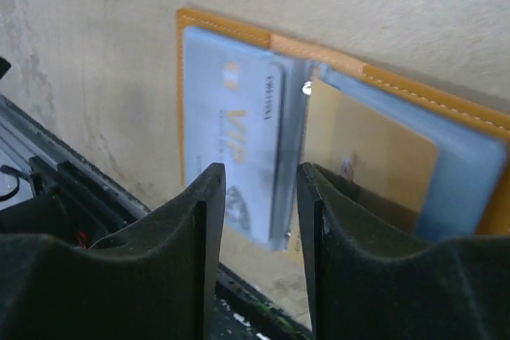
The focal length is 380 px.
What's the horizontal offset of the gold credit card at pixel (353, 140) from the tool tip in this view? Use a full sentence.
Compared with the fingertips, the gold credit card at pixel (353, 140) sits off to the side by 3.1 centimetres right.
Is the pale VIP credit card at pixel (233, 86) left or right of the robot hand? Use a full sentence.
The side of the gripper that the pale VIP credit card at pixel (233, 86) is on is the left.
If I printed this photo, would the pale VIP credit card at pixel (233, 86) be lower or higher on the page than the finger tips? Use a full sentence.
The pale VIP credit card at pixel (233, 86) is higher in the photo.
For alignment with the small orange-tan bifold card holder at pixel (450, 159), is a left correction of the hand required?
No
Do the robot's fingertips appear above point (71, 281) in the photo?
Yes.
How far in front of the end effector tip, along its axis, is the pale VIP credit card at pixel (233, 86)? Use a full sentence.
Measured along the approach axis, the fingertips are short of the pale VIP credit card at pixel (233, 86) by 3.2 centimetres.
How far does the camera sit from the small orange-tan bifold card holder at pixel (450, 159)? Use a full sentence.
Relative to the camera, the small orange-tan bifold card holder at pixel (450, 159) sits at a depth of 10.4 centimetres.
